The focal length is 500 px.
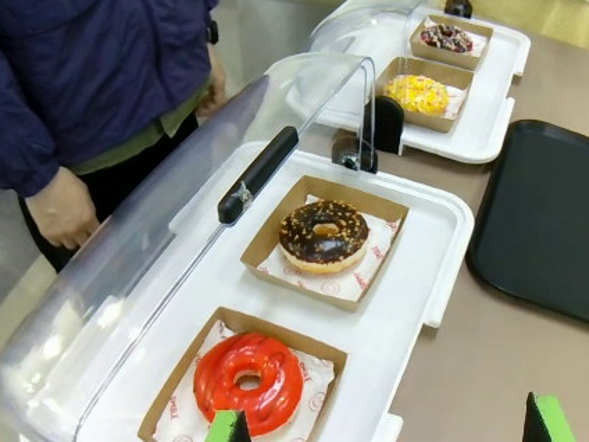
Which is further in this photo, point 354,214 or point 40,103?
point 40,103

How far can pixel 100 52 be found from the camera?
1.945 ft

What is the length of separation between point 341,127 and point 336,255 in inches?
9.71

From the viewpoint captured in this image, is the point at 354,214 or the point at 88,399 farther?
the point at 354,214

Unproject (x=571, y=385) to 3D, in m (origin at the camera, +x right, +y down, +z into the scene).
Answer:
(0.262, 0.154, 0.409)

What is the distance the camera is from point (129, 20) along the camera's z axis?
23.69 inches

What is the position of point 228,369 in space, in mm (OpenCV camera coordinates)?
(-56, 121, 401)

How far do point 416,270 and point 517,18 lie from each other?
3.794 feet

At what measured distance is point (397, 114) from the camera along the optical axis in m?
0.609

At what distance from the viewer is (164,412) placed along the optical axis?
1.321 ft

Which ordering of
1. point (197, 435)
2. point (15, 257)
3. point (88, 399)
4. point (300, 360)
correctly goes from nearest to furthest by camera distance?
point (88, 399)
point (197, 435)
point (300, 360)
point (15, 257)

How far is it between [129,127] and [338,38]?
0.312 m

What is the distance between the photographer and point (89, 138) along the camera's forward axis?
0.660 metres

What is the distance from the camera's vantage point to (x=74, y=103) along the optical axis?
0.609 m

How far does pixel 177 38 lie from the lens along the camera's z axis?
0.671m

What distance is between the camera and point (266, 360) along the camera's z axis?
1.327 feet

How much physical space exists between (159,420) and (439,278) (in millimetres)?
298

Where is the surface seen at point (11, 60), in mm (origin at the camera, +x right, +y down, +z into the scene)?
(-354, -203, 540)

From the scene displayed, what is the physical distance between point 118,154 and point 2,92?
0.241m

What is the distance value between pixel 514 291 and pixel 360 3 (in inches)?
16.08

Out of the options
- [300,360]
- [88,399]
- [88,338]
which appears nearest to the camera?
[88,399]

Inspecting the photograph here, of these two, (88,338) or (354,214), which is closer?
(88,338)

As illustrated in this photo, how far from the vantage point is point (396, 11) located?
0.588 m
